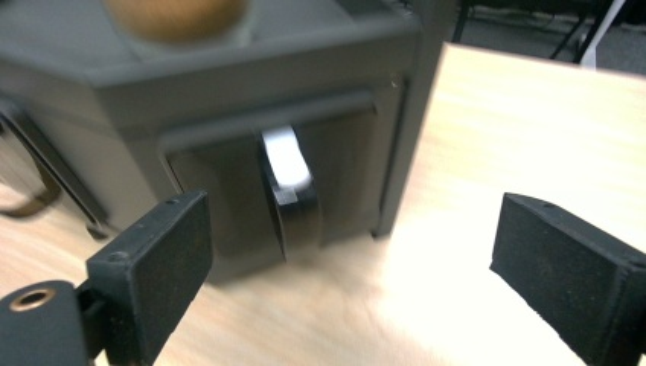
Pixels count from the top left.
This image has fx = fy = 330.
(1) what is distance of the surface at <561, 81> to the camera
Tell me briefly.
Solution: 34.0 cm from the camera.
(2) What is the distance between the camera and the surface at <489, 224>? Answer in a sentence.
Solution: That's 22.3 cm.
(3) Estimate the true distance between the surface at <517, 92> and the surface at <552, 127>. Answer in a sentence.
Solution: It's about 5.6 cm.
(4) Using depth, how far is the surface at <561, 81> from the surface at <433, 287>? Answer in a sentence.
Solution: They're about 28.5 cm apart.
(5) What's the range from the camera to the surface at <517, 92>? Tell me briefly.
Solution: 32.7 cm.
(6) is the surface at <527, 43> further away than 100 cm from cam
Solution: yes
